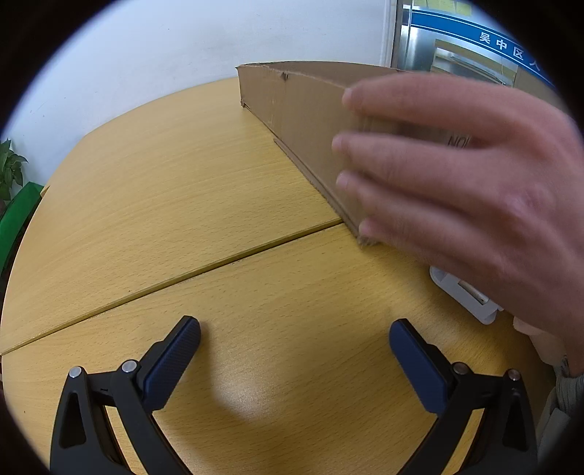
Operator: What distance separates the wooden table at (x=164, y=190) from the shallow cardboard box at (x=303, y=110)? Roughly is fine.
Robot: 147 mm
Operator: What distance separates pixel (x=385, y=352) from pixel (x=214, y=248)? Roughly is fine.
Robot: 123 mm
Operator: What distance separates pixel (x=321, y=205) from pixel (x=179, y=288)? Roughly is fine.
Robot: 117 mm
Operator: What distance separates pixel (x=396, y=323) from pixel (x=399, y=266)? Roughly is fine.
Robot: 53 mm
